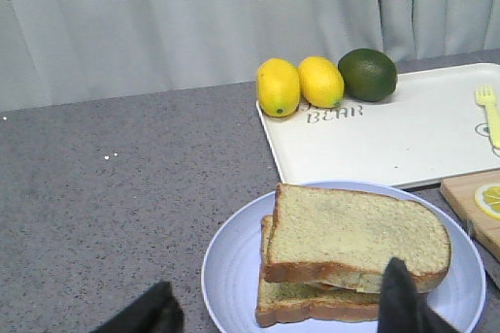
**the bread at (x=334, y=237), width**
0.138 m

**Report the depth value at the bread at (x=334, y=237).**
0.369 m

